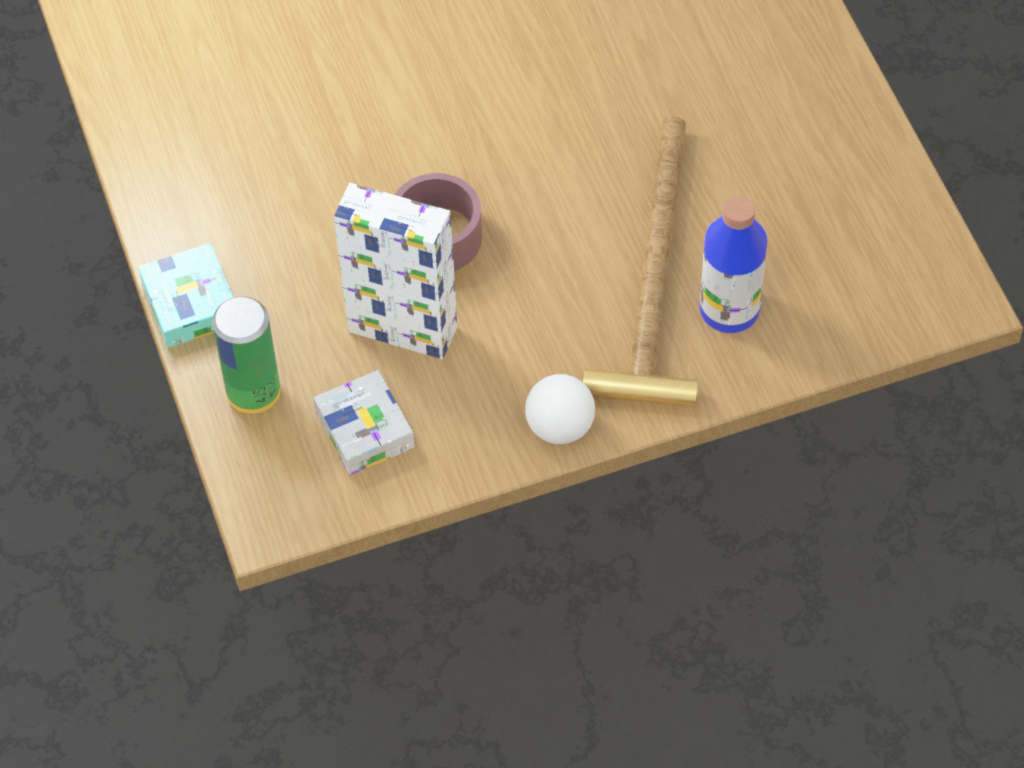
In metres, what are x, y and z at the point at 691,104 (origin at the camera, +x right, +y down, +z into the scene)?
(0.187, -0.292, 2.793)

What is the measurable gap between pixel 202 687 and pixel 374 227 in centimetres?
103.9

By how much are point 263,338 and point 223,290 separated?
6.24 inches

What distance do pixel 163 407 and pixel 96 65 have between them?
2.652ft

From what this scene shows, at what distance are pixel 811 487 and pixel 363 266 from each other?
1.102m

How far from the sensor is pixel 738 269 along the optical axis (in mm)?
2547

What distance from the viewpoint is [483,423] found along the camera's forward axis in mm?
2590

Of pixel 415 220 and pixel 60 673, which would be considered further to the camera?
pixel 60 673

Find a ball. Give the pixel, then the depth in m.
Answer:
[560,409], 2.524 m

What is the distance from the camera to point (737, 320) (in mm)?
2622

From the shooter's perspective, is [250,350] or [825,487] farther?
[825,487]

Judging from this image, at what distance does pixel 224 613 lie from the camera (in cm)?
338.8

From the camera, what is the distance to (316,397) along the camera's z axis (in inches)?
101.32

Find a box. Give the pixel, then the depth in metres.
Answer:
(185, 293), 2.641 metres

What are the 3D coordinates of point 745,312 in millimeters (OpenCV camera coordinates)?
(228, -70, 2614)

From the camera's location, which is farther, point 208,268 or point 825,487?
point 825,487

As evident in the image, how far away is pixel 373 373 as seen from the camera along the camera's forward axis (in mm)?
2587

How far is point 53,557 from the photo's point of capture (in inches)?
135.24

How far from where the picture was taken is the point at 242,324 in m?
2.495
